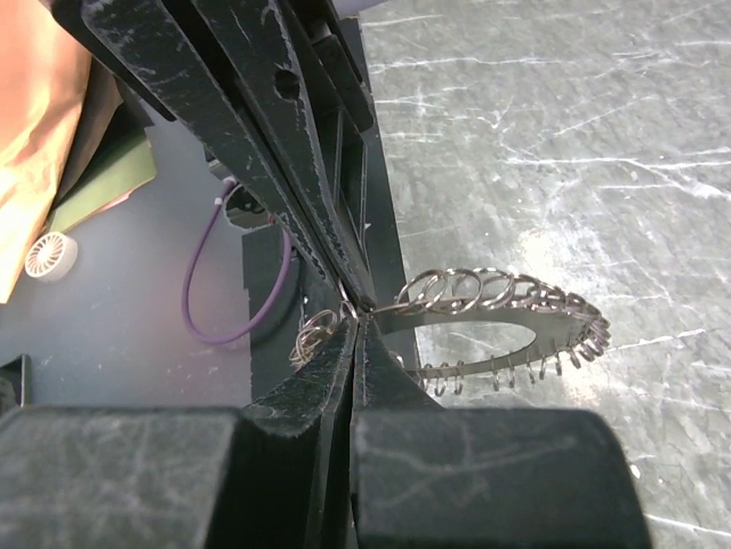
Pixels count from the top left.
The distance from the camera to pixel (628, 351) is 0.34 meters.
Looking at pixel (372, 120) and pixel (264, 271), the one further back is pixel (264, 271).
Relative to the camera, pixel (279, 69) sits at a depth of 0.14 meters.
